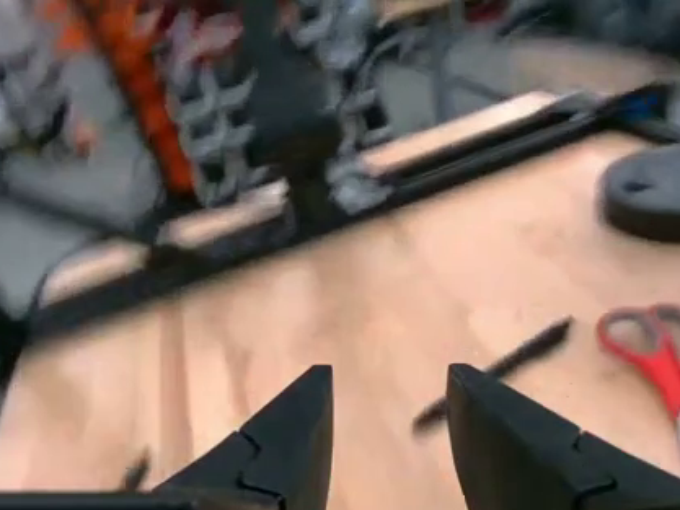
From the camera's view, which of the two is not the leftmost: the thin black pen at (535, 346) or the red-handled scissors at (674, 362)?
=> The red-handled scissors.
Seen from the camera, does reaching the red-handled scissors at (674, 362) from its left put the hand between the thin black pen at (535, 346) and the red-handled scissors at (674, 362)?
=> Yes.
